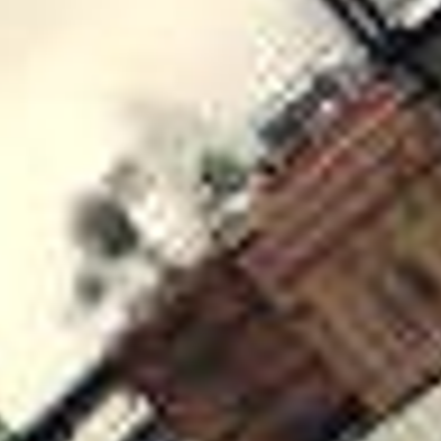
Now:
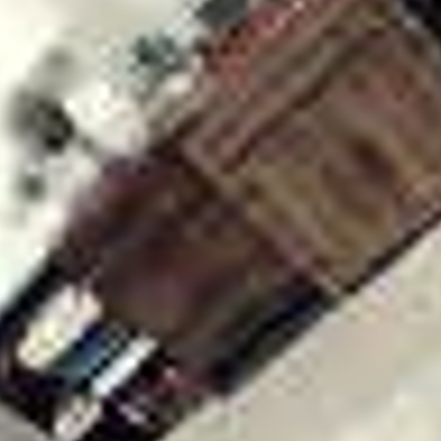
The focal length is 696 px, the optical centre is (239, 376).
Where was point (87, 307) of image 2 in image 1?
[138, 409]
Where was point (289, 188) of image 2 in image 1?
[340, 305]
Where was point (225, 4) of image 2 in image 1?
[286, 126]
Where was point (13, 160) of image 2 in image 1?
[75, 262]
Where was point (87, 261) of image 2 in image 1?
[141, 363]
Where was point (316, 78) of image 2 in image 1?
[373, 200]
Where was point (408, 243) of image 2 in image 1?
out of view
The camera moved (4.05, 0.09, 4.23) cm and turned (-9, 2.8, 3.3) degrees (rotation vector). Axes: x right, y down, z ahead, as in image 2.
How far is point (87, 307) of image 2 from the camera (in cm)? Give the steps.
Same point in image 1: (138, 409)
Lens distortion: small
Corrected for the turn = (138, 409) rotated by (9, -2.8, -3.3) degrees = (101, 306)
Parallax in x = 101 - 87 = 14 px
Pixels from centre = 101 - 239 = -138 px
Depth = (focal length × move right - pixels from centre × move ahead) / parallax = (696 × 4.05 - (-138) × 4.23) / 14 = (2818.8 - (-583.74)) / 14 = 3402.54 / 14 = 243.0 cm
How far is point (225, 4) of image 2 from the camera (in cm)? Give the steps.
Same point in image 1: (286, 126)
Lens distortion: too large to triangulate
Depth ≈ 199.6 cm
